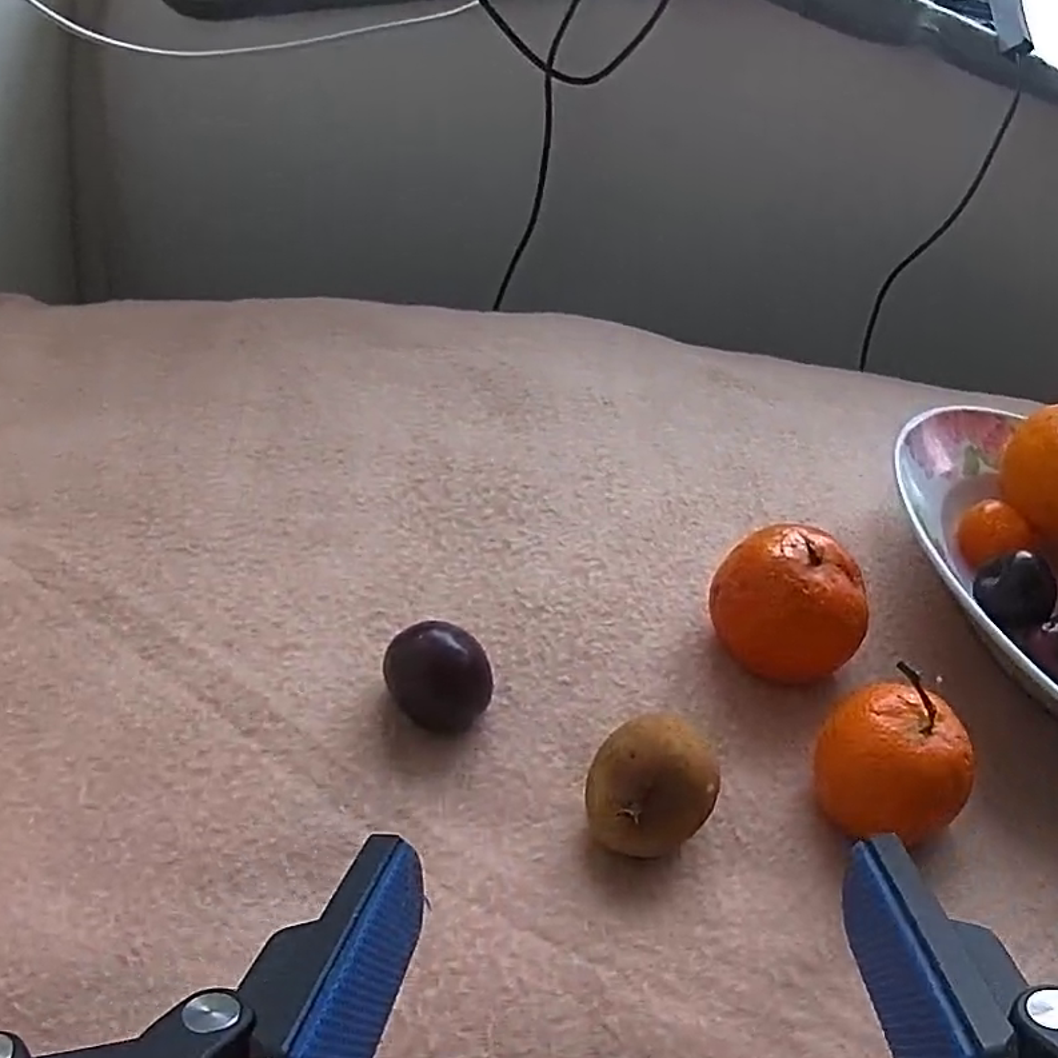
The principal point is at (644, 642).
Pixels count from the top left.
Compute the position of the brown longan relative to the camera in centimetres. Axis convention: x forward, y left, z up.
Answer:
(15.7, -0.3, -2.8)
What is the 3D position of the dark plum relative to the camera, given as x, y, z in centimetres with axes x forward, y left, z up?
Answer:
(16.9, 4.1, -0.7)
